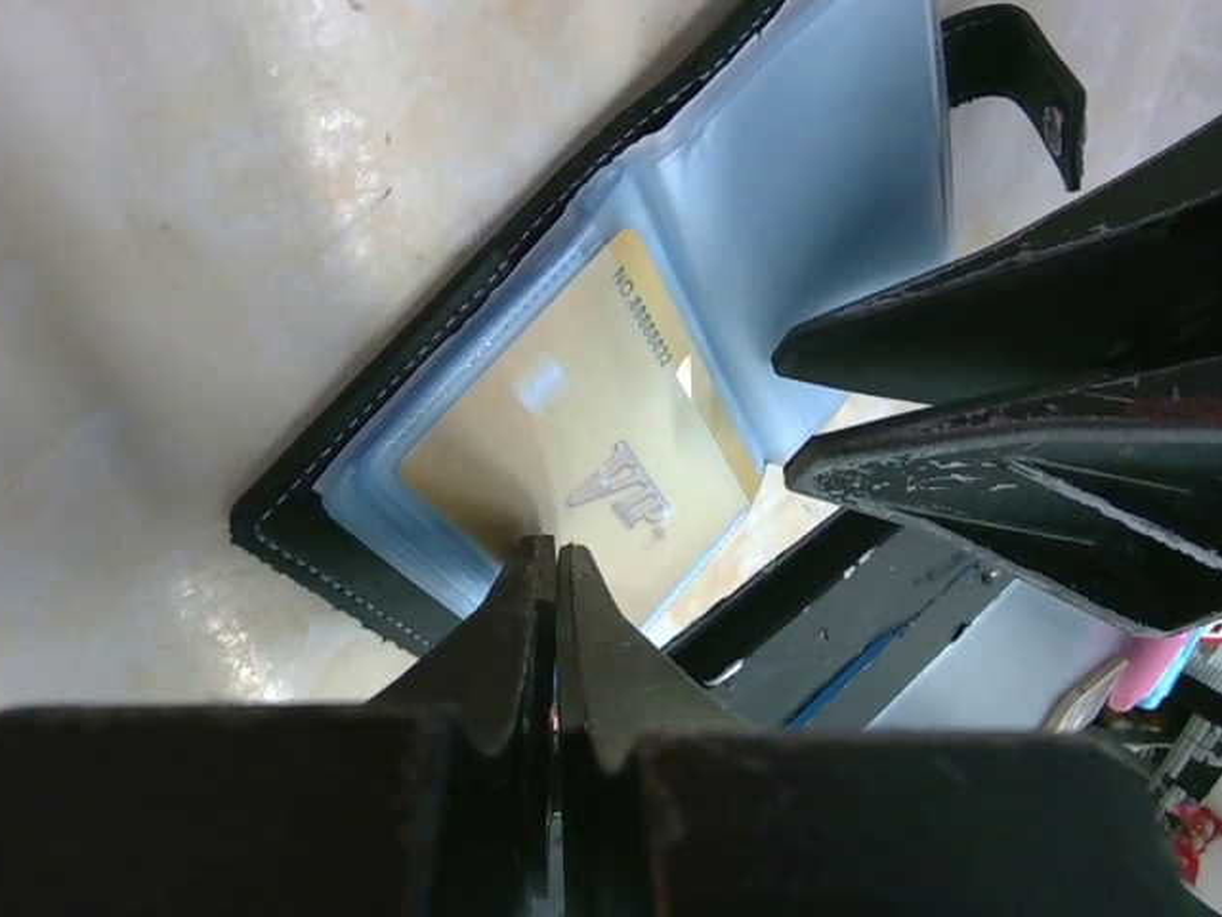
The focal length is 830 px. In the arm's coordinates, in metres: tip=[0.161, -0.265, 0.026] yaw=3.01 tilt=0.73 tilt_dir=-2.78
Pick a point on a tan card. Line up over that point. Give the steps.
Tan card: at (587, 449)
Going straight down, the gripper lands at: (504, 528)
Gap right in the image ≈ 0.011 m
Gap up in the image ≈ 0.019 m
Image right, in the arm's axes = (cos(yaw), sin(yaw)) = (cos(3.01), sin(3.01)) = (-0.991, 0.131)
Image up, in the arm's axes = (-sin(yaw), cos(yaw)) = (-0.131, -0.991)
Move = gap right * image right + gap up * image up = 0.011 * (-0.991, 0.131) + 0.019 * (-0.131, -0.991) = (-0.013, -0.017) m
New position = tip + move = (0.161, -0.265) + (-0.013, -0.017) = (0.148, -0.282) m
Length of the move = sqrt((-0.013)^2 + (-0.017)^2) = 0.021 m
Lined up already (within 0.02 m)? 0.021 >= 0.02, so no
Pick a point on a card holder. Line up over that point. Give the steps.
Card holder: at (772, 157)
Going straight down, the gripper lands at: (504, 528)
Gap right in the image ≈ 0.052 m
Gap up in the image ≈ 0.064 m
Image right, in the arm's axes = (cos(yaw), sin(yaw)) = (cos(3.01), sin(3.01)) = (-0.991, 0.131)
Image up, in the arm's axes = (-sin(yaw), cos(yaw)) = (-0.131, -0.991)
Move = gap right * image right + gap up * image up = 0.052 * (-0.991, 0.131) + 0.064 * (-0.131, -0.991) = (-0.060, -0.057) m
New position = tip + move = (0.161, -0.265) + (-0.060, -0.057) = (0.101, -0.322) m
Length of the move = sqrt((-0.060)^2 + (-0.057)^2) = 0.083 m
Lined up already (within 0.02 m)? 0.083 >= 0.02, so no
